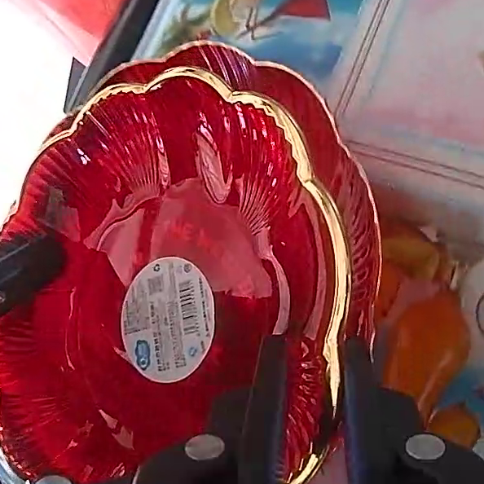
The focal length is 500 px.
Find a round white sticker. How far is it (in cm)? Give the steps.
Pixel: (169, 310)
Edge pixels: (167, 257), (167, 382)
Size in the image = 382 - 257 = 125 px
Real size ≈ 4.2 cm
Depth = focal length × real size / size in the image = 500 × 4.2 / 125 = 16.8 cm
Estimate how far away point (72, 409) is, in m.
0.16
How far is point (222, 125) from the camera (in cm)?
15.1
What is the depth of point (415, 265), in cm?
17.6
